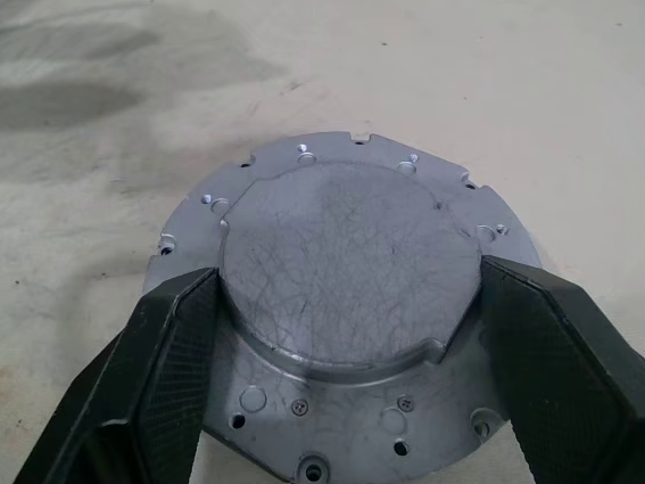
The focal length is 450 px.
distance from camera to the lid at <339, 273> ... 3.8in.
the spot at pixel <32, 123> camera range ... 7.0in.
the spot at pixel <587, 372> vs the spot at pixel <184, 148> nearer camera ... The spot at pixel <587, 372>.
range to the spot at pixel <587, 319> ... 2.8in.
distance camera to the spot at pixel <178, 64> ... 8.0in.
